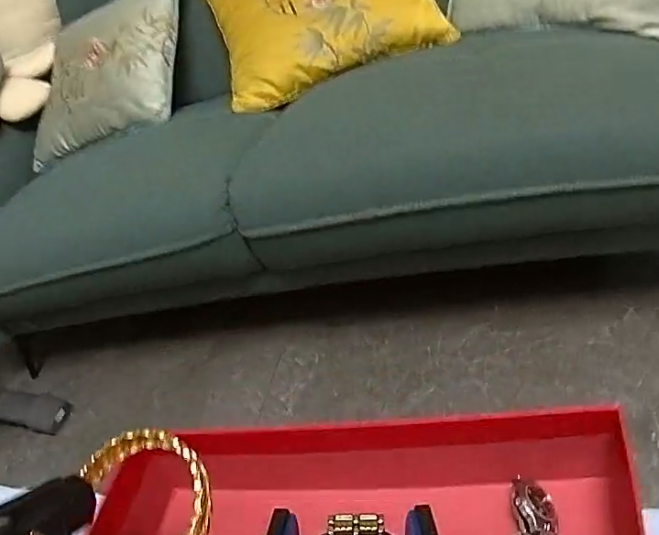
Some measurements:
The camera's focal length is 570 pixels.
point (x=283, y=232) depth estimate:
74.5 centimetres.
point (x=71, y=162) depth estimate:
108.4 centimetres.
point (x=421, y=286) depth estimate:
103.6 centimetres.
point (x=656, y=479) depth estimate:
56.8 centimetres.
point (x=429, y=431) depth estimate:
22.6 centimetres.
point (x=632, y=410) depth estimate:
66.5 centimetres.
